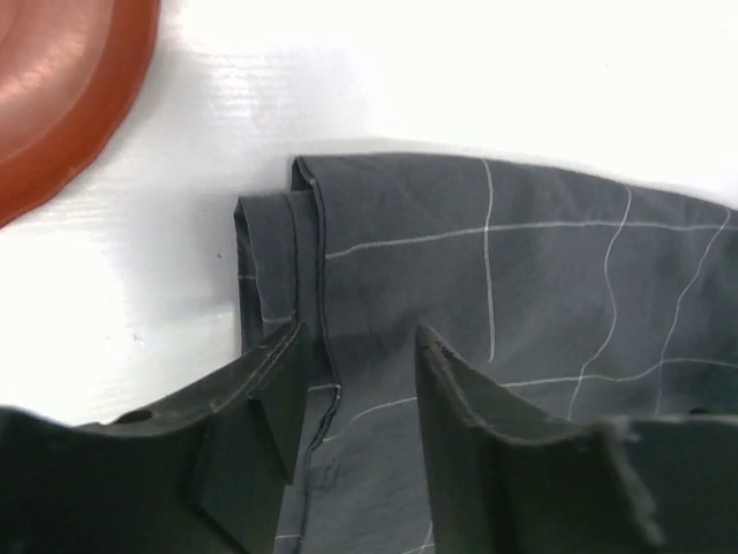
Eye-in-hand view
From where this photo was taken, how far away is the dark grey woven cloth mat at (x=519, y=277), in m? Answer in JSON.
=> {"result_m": 0.215}
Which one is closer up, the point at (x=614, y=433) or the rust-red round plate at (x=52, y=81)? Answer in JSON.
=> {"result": "point at (x=614, y=433)"}
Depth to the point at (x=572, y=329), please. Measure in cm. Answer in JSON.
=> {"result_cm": 24.6}
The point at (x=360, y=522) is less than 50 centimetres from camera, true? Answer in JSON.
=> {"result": true}
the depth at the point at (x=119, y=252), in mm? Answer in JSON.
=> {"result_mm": 158}
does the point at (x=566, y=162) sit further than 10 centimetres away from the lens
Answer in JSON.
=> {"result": true}
